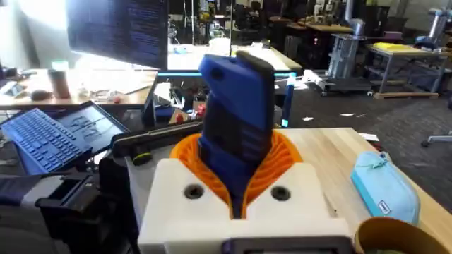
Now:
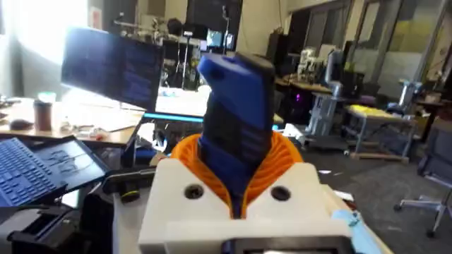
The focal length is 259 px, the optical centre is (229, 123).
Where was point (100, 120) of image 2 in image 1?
[115, 84]
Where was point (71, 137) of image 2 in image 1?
[89, 103]
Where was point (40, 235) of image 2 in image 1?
[65, 199]
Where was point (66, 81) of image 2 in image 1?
[75, 48]
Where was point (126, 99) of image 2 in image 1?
[136, 60]
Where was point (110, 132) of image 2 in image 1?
[127, 94]
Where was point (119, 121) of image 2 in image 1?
[134, 82]
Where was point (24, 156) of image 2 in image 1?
[48, 125]
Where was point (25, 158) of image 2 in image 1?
[49, 126]
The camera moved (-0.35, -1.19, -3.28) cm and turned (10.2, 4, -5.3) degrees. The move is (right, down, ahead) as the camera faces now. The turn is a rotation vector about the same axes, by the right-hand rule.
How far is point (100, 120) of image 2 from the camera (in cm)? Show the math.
Match in image 1: (115, 84)
Lens distortion: small
Without the rotation = (115, 84) rotated by (-10.2, -4, 5.3) degrees = (97, 118)
Shift in x = 97 − 100 = -3 px, too small to triangulate
Estimated depth ≈ 185.3 cm
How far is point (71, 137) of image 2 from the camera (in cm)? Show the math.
Match in image 1: (89, 103)
Lens distortion: small
Without the rotation = (89, 103) rotated by (-10.2, -4, 5.3) degrees = (65, 135)
Shift in x = 65 − 71 = -6 px, too small to triangulate
Estimated depth ≈ 114.2 cm
